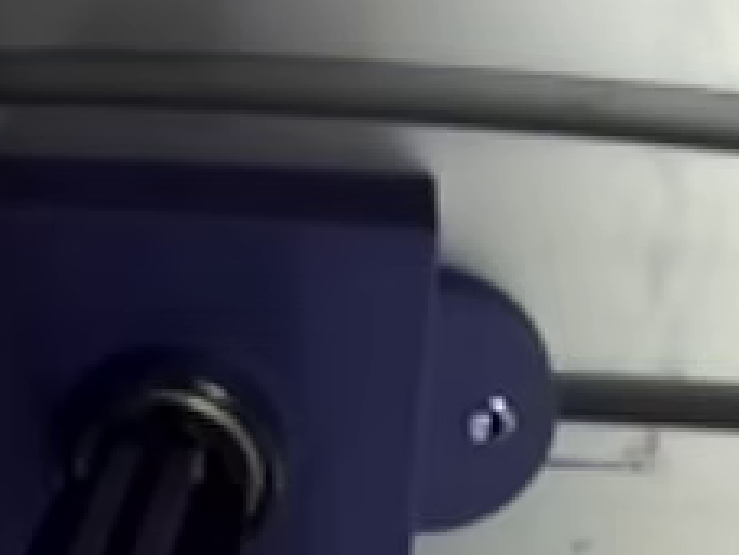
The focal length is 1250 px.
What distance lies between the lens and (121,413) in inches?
6.90

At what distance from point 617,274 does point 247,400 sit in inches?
2.53

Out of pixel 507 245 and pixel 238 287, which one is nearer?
pixel 238 287

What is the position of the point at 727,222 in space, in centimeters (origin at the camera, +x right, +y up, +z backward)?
(5.8, 0.9, -19.6)

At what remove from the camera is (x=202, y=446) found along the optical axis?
17.3cm

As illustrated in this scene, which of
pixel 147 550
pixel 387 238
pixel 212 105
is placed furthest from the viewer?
pixel 212 105

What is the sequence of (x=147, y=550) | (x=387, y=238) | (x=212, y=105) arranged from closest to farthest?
(x=147, y=550) → (x=387, y=238) → (x=212, y=105)

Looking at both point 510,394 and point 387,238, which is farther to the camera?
point 510,394

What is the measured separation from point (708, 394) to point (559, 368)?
29mm

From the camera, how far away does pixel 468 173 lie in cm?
19.5

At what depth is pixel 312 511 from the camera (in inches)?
7.42

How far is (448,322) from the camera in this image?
0.196m

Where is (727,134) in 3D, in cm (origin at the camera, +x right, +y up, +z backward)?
(5.8, 2.4, -19.6)

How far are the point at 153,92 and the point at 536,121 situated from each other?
6.1 cm

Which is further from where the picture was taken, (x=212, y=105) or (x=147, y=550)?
(x=212, y=105)

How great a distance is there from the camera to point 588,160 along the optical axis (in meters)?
0.193

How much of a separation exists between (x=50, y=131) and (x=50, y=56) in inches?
0.48

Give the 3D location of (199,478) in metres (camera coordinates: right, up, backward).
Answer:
(-0.023, -0.027, -0.165)

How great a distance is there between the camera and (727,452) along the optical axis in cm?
21.2

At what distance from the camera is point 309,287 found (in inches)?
6.96

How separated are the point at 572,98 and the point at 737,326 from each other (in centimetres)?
4.7

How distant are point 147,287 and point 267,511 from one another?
37 mm

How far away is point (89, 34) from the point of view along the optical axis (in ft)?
0.616
